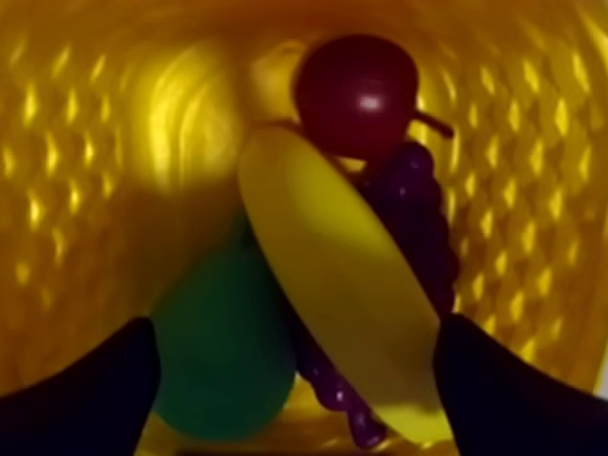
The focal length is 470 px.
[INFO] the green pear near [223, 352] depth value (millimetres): 147
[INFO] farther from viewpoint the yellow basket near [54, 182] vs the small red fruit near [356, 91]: small red fruit
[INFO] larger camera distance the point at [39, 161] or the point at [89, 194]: point at [89, 194]
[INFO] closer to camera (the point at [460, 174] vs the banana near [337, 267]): banana near [337, 267]
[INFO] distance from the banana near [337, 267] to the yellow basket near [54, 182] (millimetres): 83
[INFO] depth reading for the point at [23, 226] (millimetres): 105
